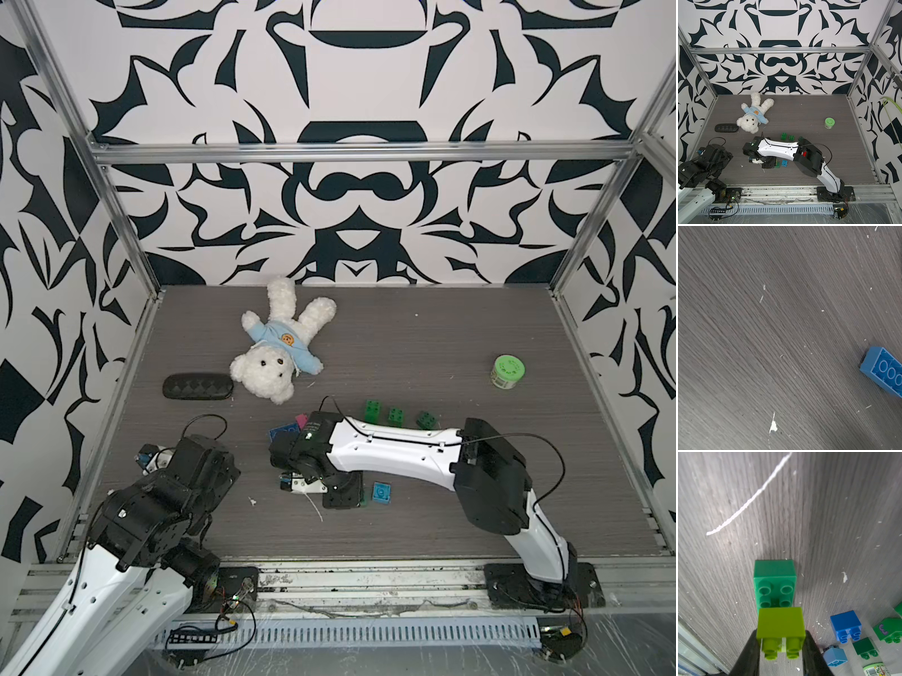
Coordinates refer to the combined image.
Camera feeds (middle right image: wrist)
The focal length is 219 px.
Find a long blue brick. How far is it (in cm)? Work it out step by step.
Position in the image: (885, 372)
Edges: (876, 384), (896, 359)
Span in the image = √((896 - 876)² + (384 - 359)²) = 32 px
Physical span ≈ 3.8 cm
Depth = focal length × physical span / span in the image = 219 × 3.8 / 32 = 26.0 cm
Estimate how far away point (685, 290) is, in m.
0.183
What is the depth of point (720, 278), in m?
0.193
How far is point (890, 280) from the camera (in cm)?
27.5
